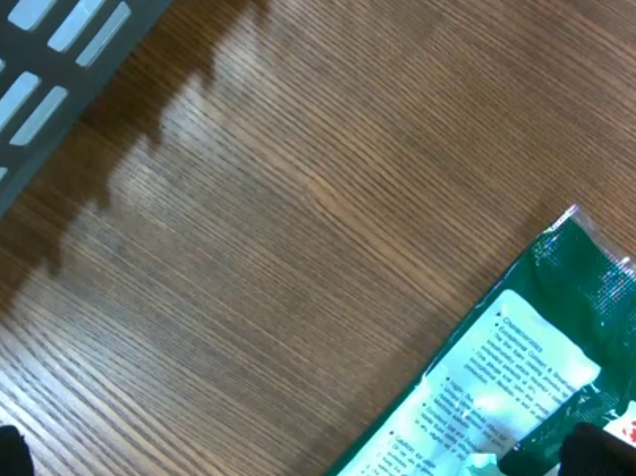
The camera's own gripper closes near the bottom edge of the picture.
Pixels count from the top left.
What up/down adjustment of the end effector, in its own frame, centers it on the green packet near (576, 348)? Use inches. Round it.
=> You'd move 2 in down.
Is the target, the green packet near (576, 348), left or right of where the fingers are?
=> Hmm, right.
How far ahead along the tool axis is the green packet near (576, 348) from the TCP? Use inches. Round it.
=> 4 in from the fingertips.
